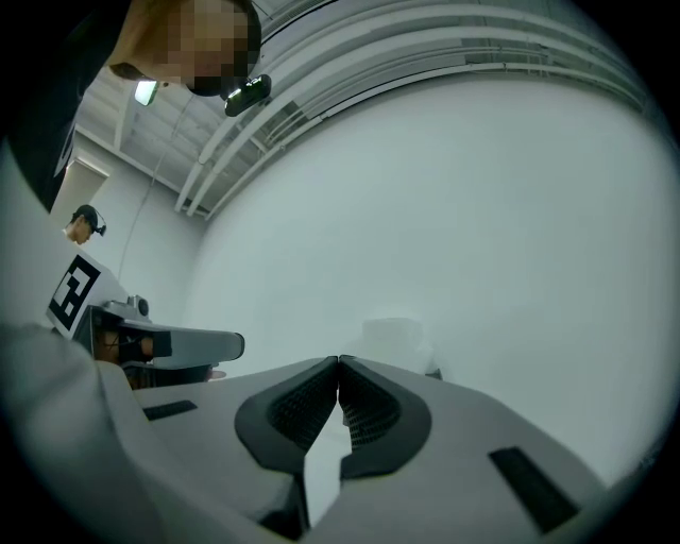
Q: Of the point at (x=281, y=316) and the point at (x=443, y=208), which has the smaller depth?
1) the point at (x=281, y=316)
2) the point at (x=443, y=208)
A: 2) the point at (x=443, y=208)
Q: Where along the depth axis is the point at (x=377, y=123), counting from the camera?
1) 130 cm
2) 64 cm
A: 2) 64 cm
Q: Would the point at (x=322, y=241) be farther from the viewpoint than the point at (x=201, y=233)?
1) Yes
2) No
A: 2) No
Q: If you measured from the camera, would the point at (x=227, y=197) or the point at (x=286, y=281) be closer?
1) the point at (x=286, y=281)
2) the point at (x=227, y=197)
A: 1) the point at (x=286, y=281)
